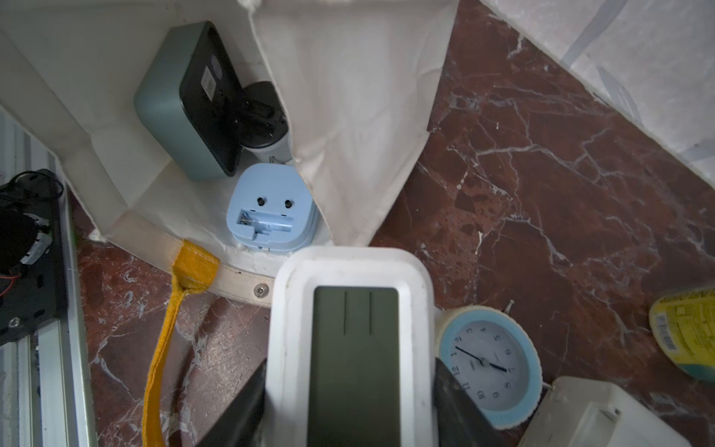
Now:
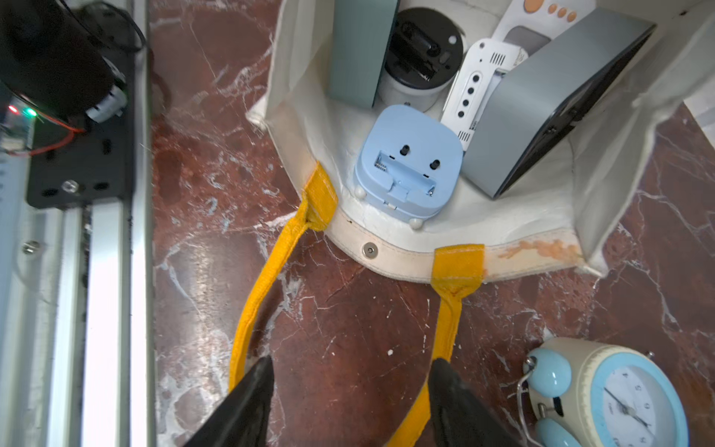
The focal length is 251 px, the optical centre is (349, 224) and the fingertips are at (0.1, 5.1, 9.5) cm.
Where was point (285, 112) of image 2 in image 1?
[129, 219]
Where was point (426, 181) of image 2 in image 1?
[286, 219]
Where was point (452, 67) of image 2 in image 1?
[285, 120]
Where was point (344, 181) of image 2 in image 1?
[227, 241]
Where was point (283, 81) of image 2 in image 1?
[116, 201]
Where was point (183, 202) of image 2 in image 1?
[106, 302]
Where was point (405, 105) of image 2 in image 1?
[262, 162]
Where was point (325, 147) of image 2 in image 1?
[191, 224]
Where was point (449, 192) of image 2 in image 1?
[304, 222]
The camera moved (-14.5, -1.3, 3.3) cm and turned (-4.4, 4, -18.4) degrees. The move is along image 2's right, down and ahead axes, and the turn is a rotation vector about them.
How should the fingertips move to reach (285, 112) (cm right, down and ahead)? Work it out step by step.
In image 1: (129, 219)
Lens distortion: small
Without the rotation = (129, 219) rotated by (4.4, -4, 18.4) degrees = (110, 121)
Parallax in x = 110 - 285 = -175 px
Pixels from centre = 110 - 349 = -239 px
Depth = (focal length * move right - pixels from centre * move ahead) / parallax = (251 * (-14.5) - (-239) * 3.3) / (-175) = (-3639.5 - (-788.7)) / (-175) = -2850.8 / (-175) = 16.3 cm
Right of the camera: about -4.2 cm
Down from the camera: about -6.8 cm
From the fingertips = (right, down, depth) - fingertips = (-4.2, -6.8, 16.3) - (0.1, 5.1, 9.5) = (-4.3, -11.9, 6.8) cm
Between the fingers? no
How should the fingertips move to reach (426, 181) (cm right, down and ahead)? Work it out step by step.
In image 1: (286, 219)
Lens distortion: small
Without the rotation = (286, 219) rotated by (4.4, -4, 18.4) degrees = (275, 177)
Parallax in x = 275 - 426 = -151 px
Pixels from centre = 275 - 349 = -74 px
Depth = (focal length * move right - pixels from centre * move ahead) / parallax = (251 * (-14.5) - (-74) * 3.3) / (-151) = (-3639.5 - (-244.2)) / (-151) = -3395.3 / (-151) = 22.5 cm
Right of the camera: about 6.9 cm
Down from the camera: about -3.6 cm
From the fingertips = (right, down, depth) - fingertips = (6.9, -3.6, 22.5) - (0.1, 5.1, 9.5) = (6.8, -8.7, 13.0) cm
Between the fingers? no
